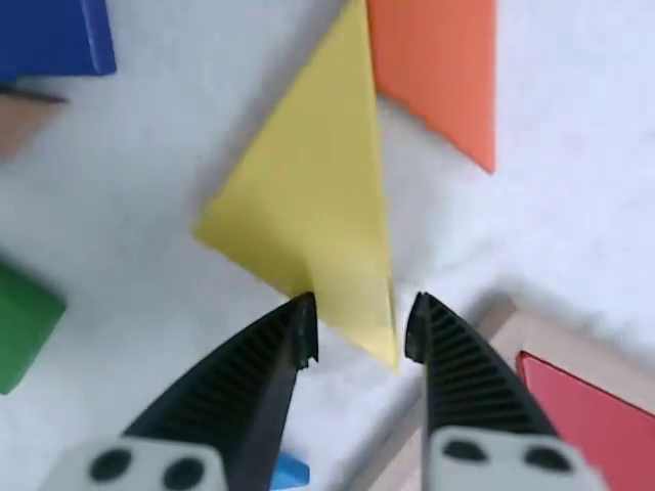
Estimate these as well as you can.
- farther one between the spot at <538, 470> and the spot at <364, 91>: The spot at <364, 91>.
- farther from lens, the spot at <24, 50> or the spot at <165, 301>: The spot at <165, 301>.
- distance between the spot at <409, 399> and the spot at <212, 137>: 9.3 centimeters.
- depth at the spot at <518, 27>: 9.3 centimeters.
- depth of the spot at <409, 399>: 13.8 centimeters.
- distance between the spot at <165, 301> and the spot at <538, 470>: 9.6 centimeters.
